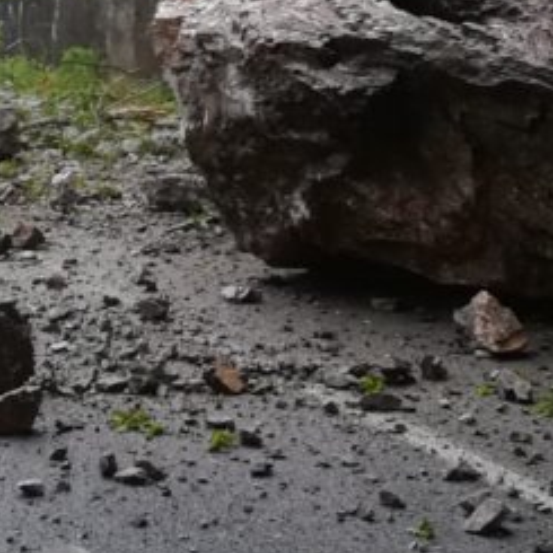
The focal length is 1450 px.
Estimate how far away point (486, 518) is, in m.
3.68
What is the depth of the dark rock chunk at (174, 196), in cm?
786.7
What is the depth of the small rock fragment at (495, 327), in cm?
530.1
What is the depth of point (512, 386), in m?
4.85
